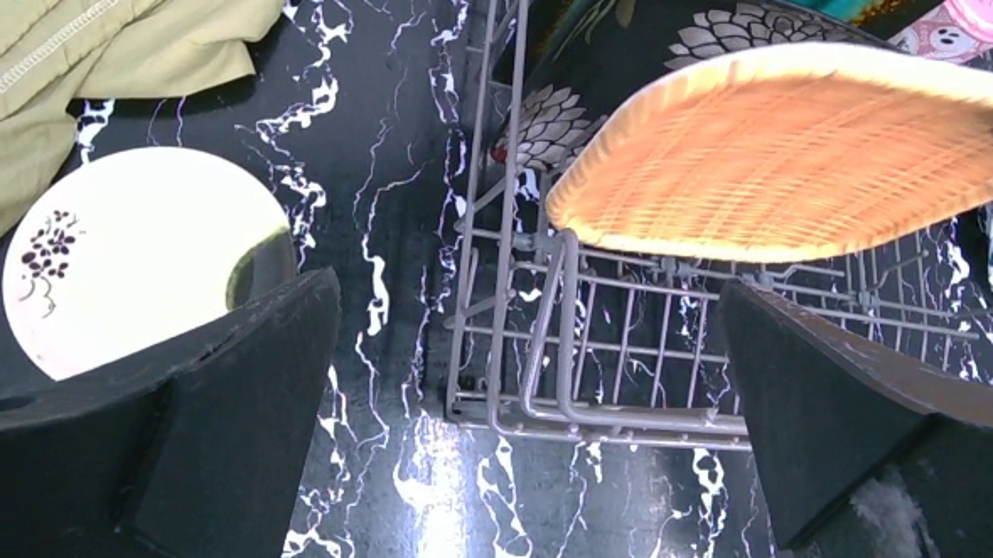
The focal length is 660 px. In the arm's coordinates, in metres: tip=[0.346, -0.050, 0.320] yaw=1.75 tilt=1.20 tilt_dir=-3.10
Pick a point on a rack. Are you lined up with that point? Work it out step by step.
Rack: pixel (585, 349)
Where the gripper would land, going straight down: (371, 374)
Error right in the picture ≈ 0.149 m
Error up in the picture ≈ 0.023 m
Picture right, in the arm's axes = (cos(yaw), sin(yaw)) = (cos(1.75), sin(1.75)) = (-0.178, 0.984)
Picture up, in the arm's axes = (-sin(yaw), cos(yaw)) = (-0.984, -0.178)
Move = error right × picture right + error up × picture up = 0.149 × (-0.178, 0.984) + 0.023 × (-0.984, -0.178) = (-0.049, 0.143) m
New position = tip + move = (0.346, -0.050) + (-0.049, 0.143) = (0.297, 0.093) m
Distance to move = √((-0.049)² + 0.143²) = 0.151 m
Lined up (within 0.02 m)? 0.151 ≥ 0.02, so no
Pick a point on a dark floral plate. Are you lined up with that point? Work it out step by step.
Dark floral plate: pixel (649, 21)
Where the gripper would land, going straight down: (371, 374)
Error right in the picture ≈ 0.102 m
Error up in the picture ≈ 0.170 m
Picture right, in the arm's axes = (cos(yaw), sin(yaw)) = (cos(1.75), sin(1.75)) = (-0.178, 0.984)
Picture up, in the arm's axes = (-sin(yaw), cos(yaw)) = (-0.984, -0.178)
Move = error right × picture right + error up × picture up = 0.102 × (-0.178, 0.984) + 0.170 × (-0.984, -0.178) = (-0.185, 0.070) m
New position = tip + move = (0.346, -0.050) + (-0.185, 0.070) = (0.161, 0.020) m
Distance to move = √((-0.185)² + 0.070²) = 0.198 m
Lined up (within 0.02 m)? 0.198 ≥ 0.02, so no
